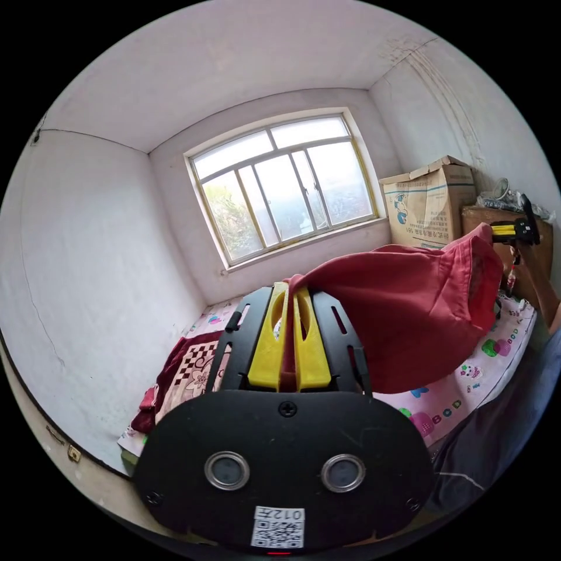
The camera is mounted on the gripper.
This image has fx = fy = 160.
The spot at (269,366) is it farther from camera than the spot at (150,328)?
Answer: no
Of the spot at (410,203) and the spot at (180,392), which sits deeper in the scene? Answer in a sentence.
Answer: The spot at (410,203) is further.
Has the spot at (144,342) got more than 2 metres of space between it and the camera?
Answer: no
Is the spot at (221,222) out past 3.1 metres from the camera?
Answer: no
How far is the spot at (231,168) from where the picture was taken? In metres, please. Tell me briefly.
Answer: Maybe 1.84 metres.
How far is the spot at (231,168) to the spot at (410,203)? In metres, please. Tell me briefly.
Answer: approx 2.29 metres
